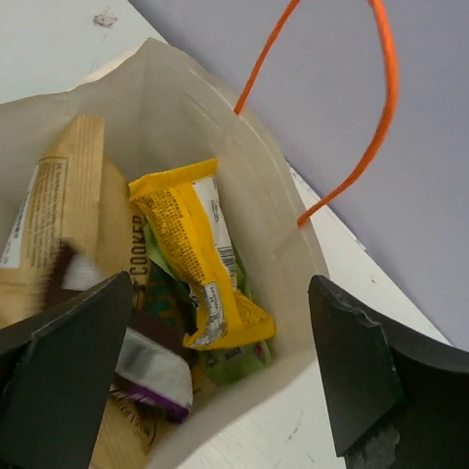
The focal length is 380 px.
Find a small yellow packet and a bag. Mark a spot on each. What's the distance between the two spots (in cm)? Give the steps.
Small yellow packet: at (178, 199), depth ≈ 23.5 cm
Bag: at (169, 114), depth ≈ 23.5 cm
Difference across the image ≈ 5.3 cm
Depth difference = 23.5 - 23.5 = 0.0 cm
Straight-line distance = sqrt(difference across the image^2 + depth difference^2) = sqrt(5.3^2 + 0.0^2) = 5.3 cm
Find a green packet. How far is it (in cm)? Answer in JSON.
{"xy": [245, 361], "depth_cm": 23.4}
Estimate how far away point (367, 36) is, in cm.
33.3
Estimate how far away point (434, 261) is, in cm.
43.8
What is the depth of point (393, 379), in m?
0.072
